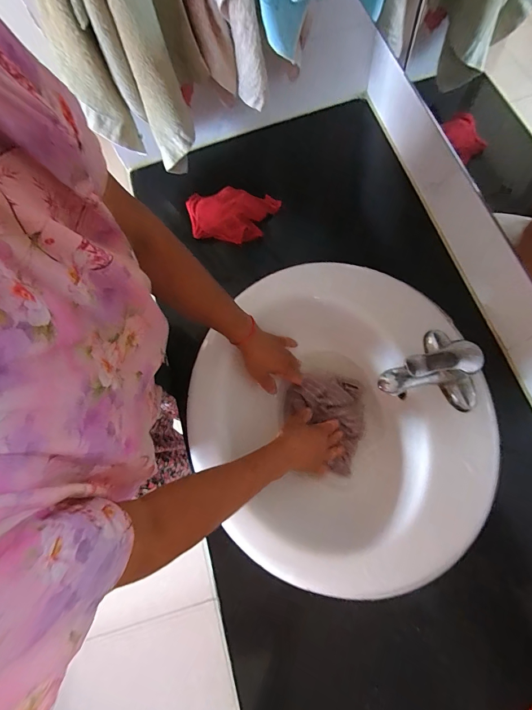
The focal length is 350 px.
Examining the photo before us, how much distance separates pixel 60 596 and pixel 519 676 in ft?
1.74

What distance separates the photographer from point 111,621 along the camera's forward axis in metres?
1.18

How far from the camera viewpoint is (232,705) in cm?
115.6

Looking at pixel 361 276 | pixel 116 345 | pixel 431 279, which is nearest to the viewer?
pixel 116 345

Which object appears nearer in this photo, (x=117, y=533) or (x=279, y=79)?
(x=117, y=533)

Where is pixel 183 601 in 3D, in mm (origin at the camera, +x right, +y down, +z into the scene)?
(-275, 831, 1182)

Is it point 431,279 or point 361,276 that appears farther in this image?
point 431,279

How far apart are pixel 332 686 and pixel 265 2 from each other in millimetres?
906

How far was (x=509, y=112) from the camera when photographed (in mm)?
688

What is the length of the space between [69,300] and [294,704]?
0.55 m

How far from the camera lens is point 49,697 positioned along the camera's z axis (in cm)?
23.1

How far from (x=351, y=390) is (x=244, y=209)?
382mm

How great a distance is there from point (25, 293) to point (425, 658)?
0.58m

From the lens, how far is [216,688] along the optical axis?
1187mm

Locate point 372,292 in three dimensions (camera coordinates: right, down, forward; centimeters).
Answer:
(18.2, -10.6, 58.7)

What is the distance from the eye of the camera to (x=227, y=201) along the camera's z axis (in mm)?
649

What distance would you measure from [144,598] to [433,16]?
5.489ft

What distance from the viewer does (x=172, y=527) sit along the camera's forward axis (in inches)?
14.77

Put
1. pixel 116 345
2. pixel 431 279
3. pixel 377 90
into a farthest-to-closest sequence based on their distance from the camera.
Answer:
pixel 431 279
pixel 377 90
pixel 116 345

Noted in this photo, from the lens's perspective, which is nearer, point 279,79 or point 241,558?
point 241,558

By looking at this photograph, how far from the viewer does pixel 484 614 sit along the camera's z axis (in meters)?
0.44

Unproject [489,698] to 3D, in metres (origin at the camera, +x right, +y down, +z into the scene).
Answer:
(0.271, 0.414, 0.407)

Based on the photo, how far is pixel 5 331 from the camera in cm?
21.7
